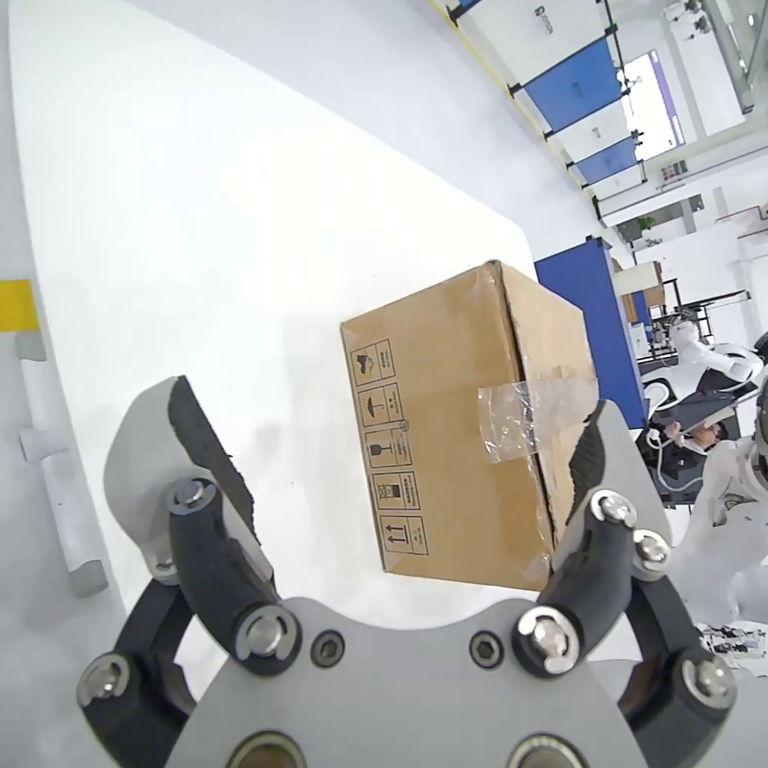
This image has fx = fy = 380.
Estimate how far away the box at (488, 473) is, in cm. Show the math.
Physical span ≈ 23.1 cm
Endpoints: (455, 277), (508, 586)
Span in pixels = √((508 − 455)² + (586 − 277)²) = 314 px
Depth = focal length × physical span ÷ span in pixels = 380 × 23.1 ÷ 314 = 28.0 cm
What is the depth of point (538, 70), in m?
4.105
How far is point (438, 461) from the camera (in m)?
0.299
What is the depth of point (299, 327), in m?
0.316
